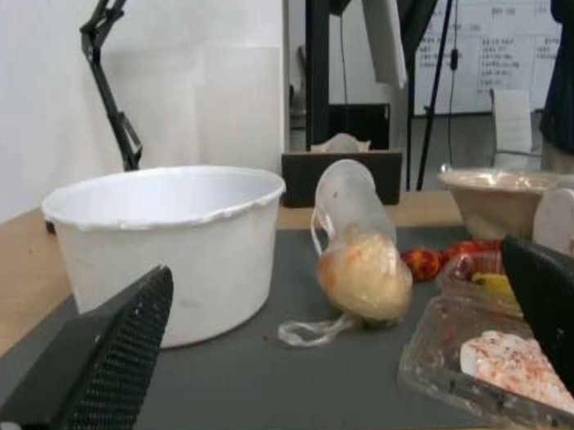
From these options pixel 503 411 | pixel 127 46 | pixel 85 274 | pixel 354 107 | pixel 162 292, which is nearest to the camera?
pixel 162 292

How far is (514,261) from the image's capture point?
108 millimetres

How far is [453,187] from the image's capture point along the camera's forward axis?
0.52 metres

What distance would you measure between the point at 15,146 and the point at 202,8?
0.45 meters

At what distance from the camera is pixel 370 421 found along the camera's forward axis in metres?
0.25

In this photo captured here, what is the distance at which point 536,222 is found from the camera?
44.0 centimetres

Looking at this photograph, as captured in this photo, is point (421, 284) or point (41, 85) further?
point (41, 85)

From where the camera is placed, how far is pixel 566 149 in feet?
4.73

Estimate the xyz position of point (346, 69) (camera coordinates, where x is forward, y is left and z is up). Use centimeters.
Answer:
(268.3, -40.4, 73.0)

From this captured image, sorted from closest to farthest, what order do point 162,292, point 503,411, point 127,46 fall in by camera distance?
1. point 162,292
2. point 503,411
3. point 127,46

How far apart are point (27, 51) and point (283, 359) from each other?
0.79m

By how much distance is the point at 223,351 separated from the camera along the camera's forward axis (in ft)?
1.05

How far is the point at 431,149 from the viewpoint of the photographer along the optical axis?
9.263ft

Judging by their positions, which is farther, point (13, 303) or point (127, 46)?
point (127, 46)

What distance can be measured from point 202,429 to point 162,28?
69.2 cm

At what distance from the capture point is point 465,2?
246.4 cm

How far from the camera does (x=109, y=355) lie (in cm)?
8.2

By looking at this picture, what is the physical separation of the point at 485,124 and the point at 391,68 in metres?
1.84

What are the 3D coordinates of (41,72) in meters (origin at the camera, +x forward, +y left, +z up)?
(0.814, 0.490, 0.214)

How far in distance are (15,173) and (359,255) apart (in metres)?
0.82

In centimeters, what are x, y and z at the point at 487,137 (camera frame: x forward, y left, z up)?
(282.1, -145.3, 42.0)

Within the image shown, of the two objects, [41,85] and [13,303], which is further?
[41,85]

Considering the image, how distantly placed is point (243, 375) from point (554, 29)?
116.64 inches
